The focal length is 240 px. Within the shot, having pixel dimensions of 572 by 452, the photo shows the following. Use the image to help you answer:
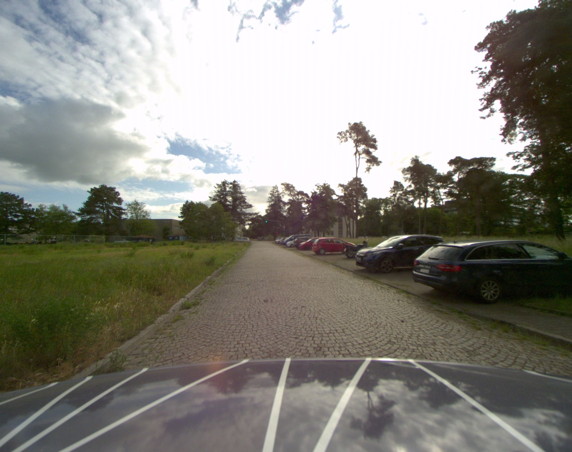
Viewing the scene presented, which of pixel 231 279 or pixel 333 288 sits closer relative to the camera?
pixel 333 288

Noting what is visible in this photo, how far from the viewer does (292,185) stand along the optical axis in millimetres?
79442

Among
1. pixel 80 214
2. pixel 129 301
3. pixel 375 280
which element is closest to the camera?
pixel 129 301

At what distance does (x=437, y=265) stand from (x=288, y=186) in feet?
249

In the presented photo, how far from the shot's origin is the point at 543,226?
1992 cm

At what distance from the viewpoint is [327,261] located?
15475 mm

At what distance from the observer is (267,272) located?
1112 cm

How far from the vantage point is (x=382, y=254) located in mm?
10011

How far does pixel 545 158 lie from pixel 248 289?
23972mm

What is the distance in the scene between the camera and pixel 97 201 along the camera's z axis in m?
75.8

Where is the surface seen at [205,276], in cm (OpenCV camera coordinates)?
(-314, 197, 926)

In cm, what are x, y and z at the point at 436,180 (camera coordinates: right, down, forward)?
(3535, -1041, 5604)

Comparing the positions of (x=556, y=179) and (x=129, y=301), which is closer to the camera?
(x=129, y=301)

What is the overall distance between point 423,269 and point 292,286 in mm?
3891

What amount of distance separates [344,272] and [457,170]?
59689mm

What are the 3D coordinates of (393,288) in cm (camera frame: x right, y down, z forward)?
(356, 207, 773)

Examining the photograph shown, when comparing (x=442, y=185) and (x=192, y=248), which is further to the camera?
(x=442, y=185)

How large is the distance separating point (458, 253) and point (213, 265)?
10.2m

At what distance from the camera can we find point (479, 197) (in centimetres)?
5263

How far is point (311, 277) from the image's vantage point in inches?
372

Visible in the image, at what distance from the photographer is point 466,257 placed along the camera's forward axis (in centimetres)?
541

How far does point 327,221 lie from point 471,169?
36.8 meters

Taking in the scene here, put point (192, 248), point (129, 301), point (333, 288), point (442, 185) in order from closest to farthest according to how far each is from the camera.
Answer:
1. point (129, 301)
2. point (333, 288)
3. point (192, 248)
4. point (442, 185)
